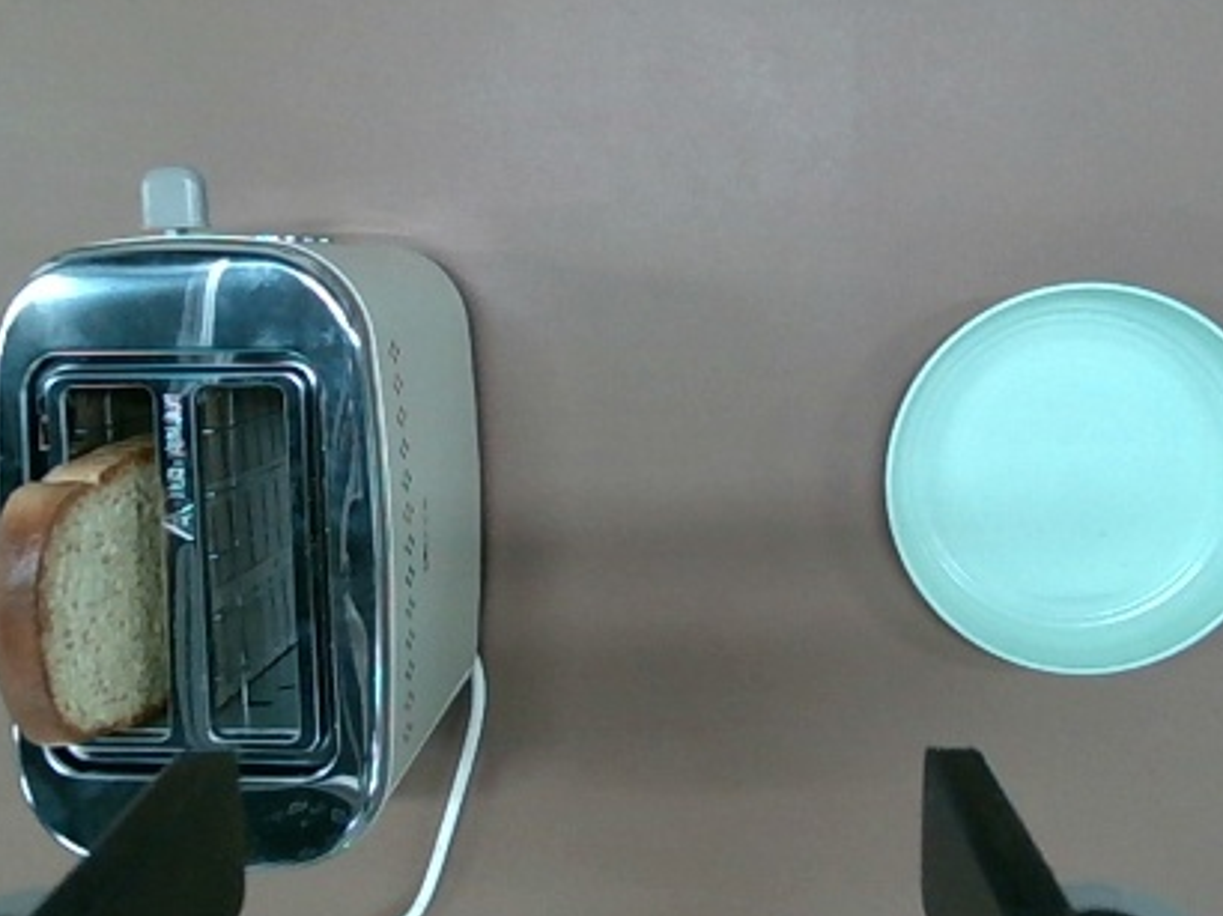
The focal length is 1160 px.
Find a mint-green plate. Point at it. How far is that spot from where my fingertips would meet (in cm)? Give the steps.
Where the fingertips would meet: at (587, 772), depth ≈ 16.4 cm
Mint-green plate: at (1090, 440), depth ≈ 59.1 cm
Ahead = object depth − fingertip depth = 59.1 − 16.4 = 42.7 cm
Right of the fingertips ≈ 23.1 cm
Down from the fingertips ≈ -0.8 cm
Straight-line distance = √(ahead² + right² + down²) = √(42.7² + 23.1² + (-0.8)²) = 48.6 cm
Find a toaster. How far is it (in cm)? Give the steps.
Pixel: (287, 368)
Edge pixels: (233, 235), (245, 820)
Span in pixels = √((245 − 233)² + (820 − 235)²) = 585 px
Actual span ≈ 22.8 cm
Depth = focal length × actual span / span in pixels = 1160 × 22.8 / 585 = 45.2 cm
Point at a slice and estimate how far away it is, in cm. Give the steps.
Pixel: (76, 583)
Edge pixels: (74, 459), (83, 740)
Span in pixels = √((83 − 74)² + (740 − 459)²) = 281 px
Actual span ≈ 10.2 cm
Depth = focal length × actual span / span in pixels = 1160 × 10.2 / 281 = 42.1 cm
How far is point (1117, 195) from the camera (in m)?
0.587
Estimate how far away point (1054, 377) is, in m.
0.590
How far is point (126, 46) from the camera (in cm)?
61.4
